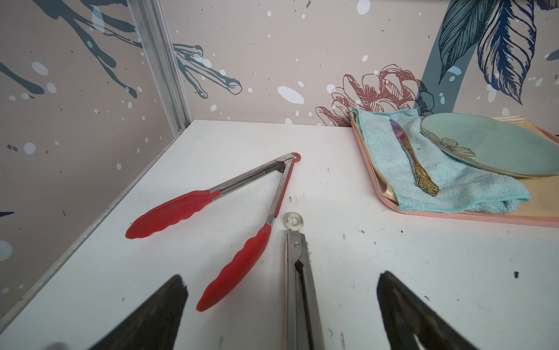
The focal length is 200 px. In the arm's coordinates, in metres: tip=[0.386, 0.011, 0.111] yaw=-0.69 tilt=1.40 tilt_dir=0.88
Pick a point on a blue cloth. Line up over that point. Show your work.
Blue cloth: pixel (476, 190)
Spot straight below the gripper: (277, 348)
Gap right in the picture ≈ 0.242 m
Gap up in the picture ≈ 0.131 m
Picture right, in the arm's axes = (cos(yaw), sin(yaw)) = (cos(-0.69), sin(-0.69)) = (0.771, -0.637)
Picture up, in the arm's axes = (-sin(yaw), cos(yaw)) = (0.637, 0.771)
Move = gap right * picture right + gap up * picture up = 0.242 * (0.771, -0.637) + 0.131 * (0.637, 0.771) = (0.270, -0.053) m
New position = tip + move = (0.386, 0.011) + (0.270, -0.053) = (0.656, -0.042) m
Distance to move = sqrt(0.270^2 + (-0.053)^2) = 0.275 m
Lined up before the move (within 0.02 m)? 0.275 >= 0.02, so no
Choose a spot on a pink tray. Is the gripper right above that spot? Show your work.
Pink tray: pixel (507, 219)
Spot straight below the gripper: (277, 348)
Gap right in the picture ≈ 0.283 m
Gap up in the picture ≈ 0.113 m
Picture right, in the arm's axes = (cos(yaw), sin(yaw)) = (cos(-0.69), sin(-0.69)) = (0.771, -0.637)
Picture up, in the arm's axes = (-sin(yaw), cos(yaw)) = (0.637, 0.771)
Move = gap right * picture right + gap up * picture up = 0.283 * (0.771, -0.637) + 0.113 * (0.637, 0.771) = (0.290, -0.093) m
New position = tip + move = (0.386, 0.011) + (0.290, -0.093) = (0.676, -0.082) m
Distance to move = sqrt(0.290^2 + (-0.093)^2) = 0.305 m
Lined up (within 0.02 m)? 0.305 >= 0.02, so no
